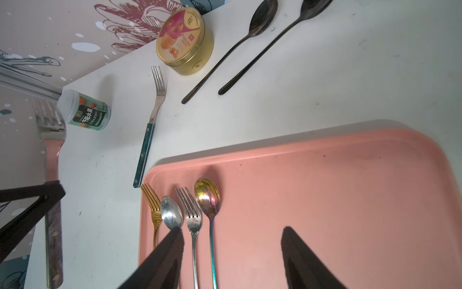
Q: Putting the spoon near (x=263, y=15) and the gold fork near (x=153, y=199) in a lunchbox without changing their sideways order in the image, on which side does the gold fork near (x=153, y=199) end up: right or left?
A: Left
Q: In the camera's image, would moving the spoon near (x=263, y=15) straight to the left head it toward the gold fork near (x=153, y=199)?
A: Yes
